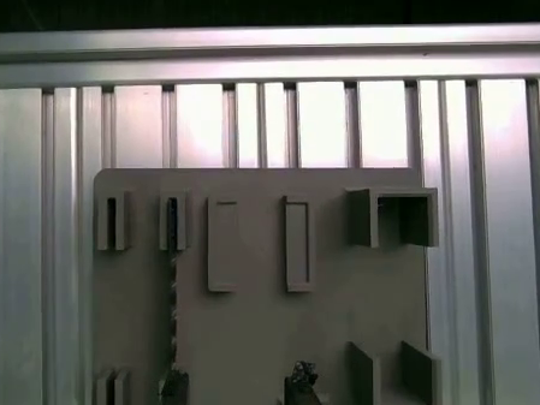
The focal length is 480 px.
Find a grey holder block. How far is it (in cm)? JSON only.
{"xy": [397, 388], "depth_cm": 28.3}
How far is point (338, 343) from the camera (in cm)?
29.5
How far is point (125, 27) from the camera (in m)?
1.098
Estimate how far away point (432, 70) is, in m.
0.309
